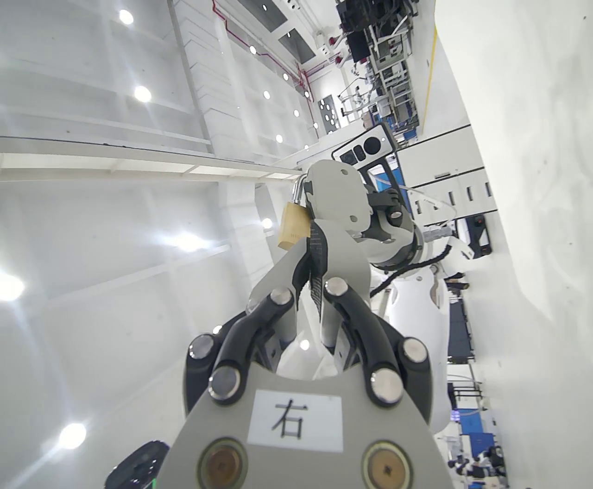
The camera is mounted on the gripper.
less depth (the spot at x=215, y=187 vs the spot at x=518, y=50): the spot at x=518, y=50
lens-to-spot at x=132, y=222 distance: 2.8 meters
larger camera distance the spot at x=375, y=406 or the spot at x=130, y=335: the spot at x=130, y=335
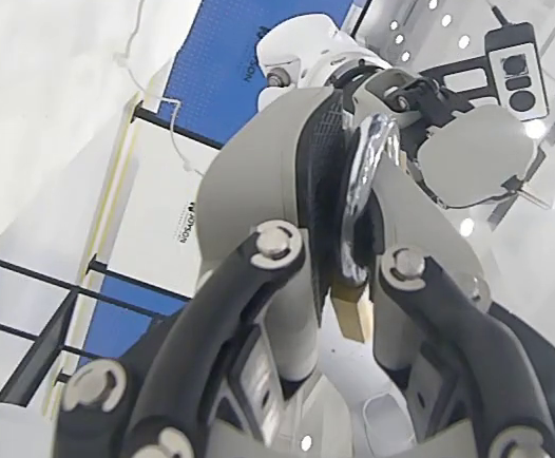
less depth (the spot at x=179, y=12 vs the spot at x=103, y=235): the spot at x=179, y=12
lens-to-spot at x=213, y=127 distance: 3.7 meters
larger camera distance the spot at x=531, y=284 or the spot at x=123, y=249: the spot at x=531, y=284
